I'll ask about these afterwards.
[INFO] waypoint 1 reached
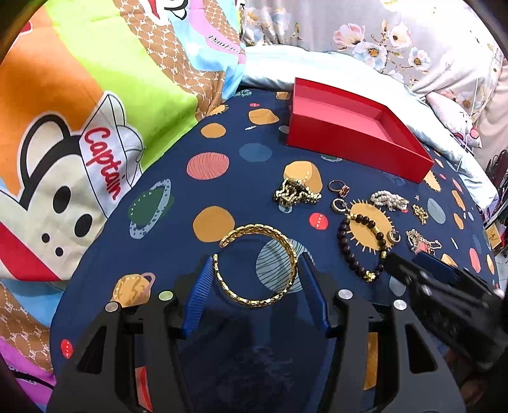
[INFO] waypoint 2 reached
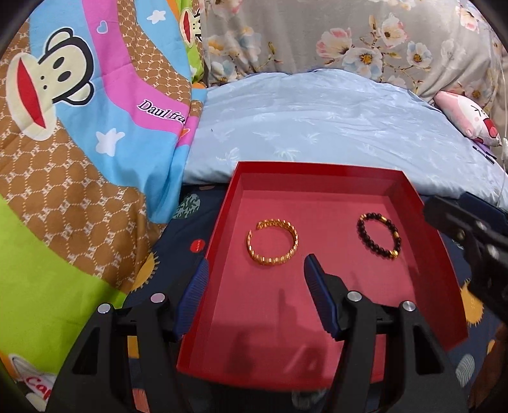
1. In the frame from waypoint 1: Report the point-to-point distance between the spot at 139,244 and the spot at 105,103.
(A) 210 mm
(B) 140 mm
B
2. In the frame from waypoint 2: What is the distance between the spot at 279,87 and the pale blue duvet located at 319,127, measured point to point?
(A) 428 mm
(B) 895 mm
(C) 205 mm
A
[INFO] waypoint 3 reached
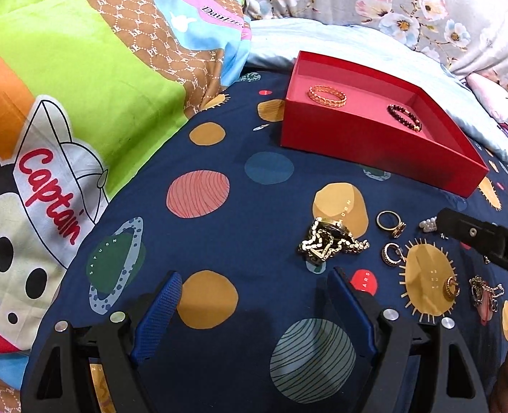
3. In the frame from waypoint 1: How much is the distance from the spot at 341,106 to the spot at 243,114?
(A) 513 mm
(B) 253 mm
B
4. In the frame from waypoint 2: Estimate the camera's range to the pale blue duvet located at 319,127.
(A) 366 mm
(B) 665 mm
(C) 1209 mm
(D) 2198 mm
A
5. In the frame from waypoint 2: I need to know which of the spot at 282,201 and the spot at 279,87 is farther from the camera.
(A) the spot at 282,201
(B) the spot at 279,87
B
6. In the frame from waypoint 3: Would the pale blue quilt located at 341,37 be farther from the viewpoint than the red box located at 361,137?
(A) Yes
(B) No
A
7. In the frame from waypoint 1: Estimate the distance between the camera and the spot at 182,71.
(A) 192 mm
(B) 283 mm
B
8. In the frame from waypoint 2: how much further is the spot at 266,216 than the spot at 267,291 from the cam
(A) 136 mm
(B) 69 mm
B
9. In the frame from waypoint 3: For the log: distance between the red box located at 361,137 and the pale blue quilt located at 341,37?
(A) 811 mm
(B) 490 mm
A
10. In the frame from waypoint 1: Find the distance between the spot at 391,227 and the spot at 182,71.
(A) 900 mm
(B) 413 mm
B
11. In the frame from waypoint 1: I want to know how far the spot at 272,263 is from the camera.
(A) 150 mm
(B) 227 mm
A
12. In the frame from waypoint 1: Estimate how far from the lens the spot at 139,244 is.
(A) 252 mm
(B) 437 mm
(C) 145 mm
C
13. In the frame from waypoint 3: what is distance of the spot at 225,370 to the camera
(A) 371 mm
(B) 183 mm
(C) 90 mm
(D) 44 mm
C
